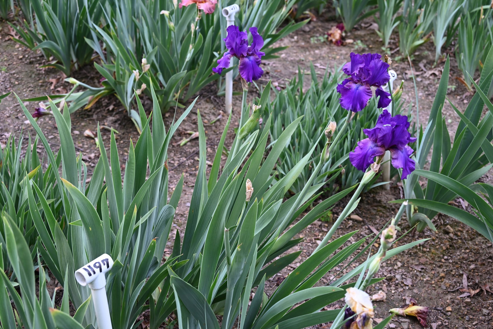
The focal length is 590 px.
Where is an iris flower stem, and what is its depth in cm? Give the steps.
Pixel: (309, 184)
Edge pixels: (272, 249), (351, 112)
Size in pixels = √((351 − 272)² + (249 − 112)²) = 158 px
Physical size ≈ 28.1 cm
Distance from the camera = focal length × physical size ÷ size in pixels = 590 × 28.1 ÷ 158 = 104.9 cm
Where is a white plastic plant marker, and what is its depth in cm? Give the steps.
Pixel: (387, 153)
Edge pixels: (385, 188), (391, 69)
Size in pixels = √((391 − 385)² + (188 − 69)²) = 119 px
Physical size ≈ 34.2 cm
Distance from the camera = focal length × physical size ÷ size in pixels = 590 × 34.2 ÷ 119 = 169.6 cm
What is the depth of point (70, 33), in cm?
198.5
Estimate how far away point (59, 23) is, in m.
1.887
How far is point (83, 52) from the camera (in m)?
2.086
